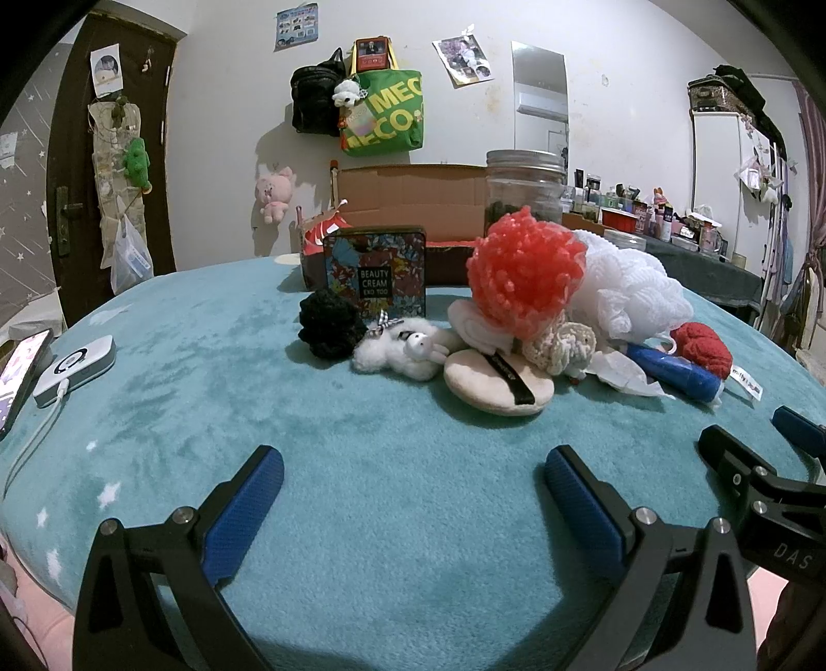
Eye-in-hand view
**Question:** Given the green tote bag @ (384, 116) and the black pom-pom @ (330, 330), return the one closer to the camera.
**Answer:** The black pom-pom

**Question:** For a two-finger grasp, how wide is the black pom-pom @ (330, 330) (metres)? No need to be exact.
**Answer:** 0.04 m

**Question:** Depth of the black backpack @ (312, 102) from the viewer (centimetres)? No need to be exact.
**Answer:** 88 cm

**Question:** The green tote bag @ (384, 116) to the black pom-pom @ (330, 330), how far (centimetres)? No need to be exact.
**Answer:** 118 cm

